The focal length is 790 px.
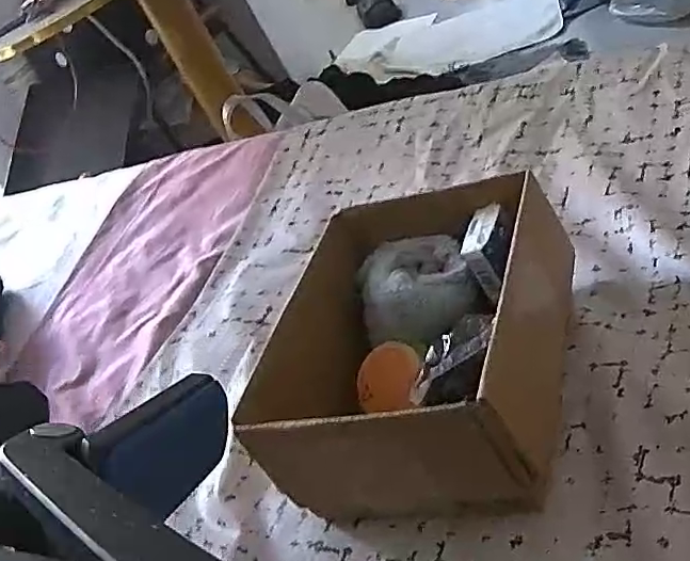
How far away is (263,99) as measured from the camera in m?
1.360

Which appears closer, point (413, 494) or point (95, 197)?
point (413, 494)

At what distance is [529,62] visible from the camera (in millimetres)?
1722

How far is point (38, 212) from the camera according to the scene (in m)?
1.196

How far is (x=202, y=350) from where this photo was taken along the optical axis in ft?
2.320

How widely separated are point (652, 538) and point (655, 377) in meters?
0.107

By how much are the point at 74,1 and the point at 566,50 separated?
110.6 cm

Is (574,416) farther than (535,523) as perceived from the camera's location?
Yes

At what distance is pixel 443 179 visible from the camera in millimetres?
730

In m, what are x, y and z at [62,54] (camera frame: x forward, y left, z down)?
(1.643, 0.640, -0.477)

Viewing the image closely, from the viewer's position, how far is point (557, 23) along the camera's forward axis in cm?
178.3

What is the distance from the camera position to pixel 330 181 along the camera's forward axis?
833mm

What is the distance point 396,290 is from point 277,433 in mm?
132

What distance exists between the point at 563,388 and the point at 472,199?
0.463ft

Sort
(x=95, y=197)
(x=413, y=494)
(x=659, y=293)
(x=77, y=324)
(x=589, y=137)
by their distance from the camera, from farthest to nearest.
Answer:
(x=95, y=197) → (x=77, y=324) → (x=589, y=137) → (x=659, y=293) → (x=413, y=494)

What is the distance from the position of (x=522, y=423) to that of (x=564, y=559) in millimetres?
78

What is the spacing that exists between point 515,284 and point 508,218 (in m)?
0.096

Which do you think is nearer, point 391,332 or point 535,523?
point 535,523

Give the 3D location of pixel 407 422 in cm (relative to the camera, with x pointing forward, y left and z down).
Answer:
(38.7, -3.0, 7.0)

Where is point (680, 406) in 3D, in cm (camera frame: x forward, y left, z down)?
(41.2, -18.4, 7.4)

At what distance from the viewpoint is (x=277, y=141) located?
943 millimetres

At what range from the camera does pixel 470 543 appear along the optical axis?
43.1 centimetres

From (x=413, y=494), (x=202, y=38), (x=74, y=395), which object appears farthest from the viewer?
(x=202, y=38)
